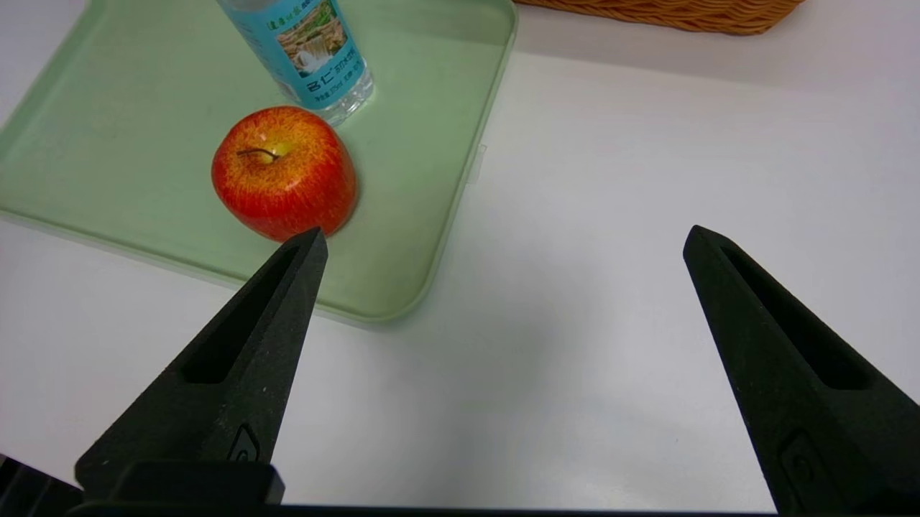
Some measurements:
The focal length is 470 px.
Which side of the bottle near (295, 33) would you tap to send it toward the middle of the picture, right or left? left
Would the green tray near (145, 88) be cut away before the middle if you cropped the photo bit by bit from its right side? no
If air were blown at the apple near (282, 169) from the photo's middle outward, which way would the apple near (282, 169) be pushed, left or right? left
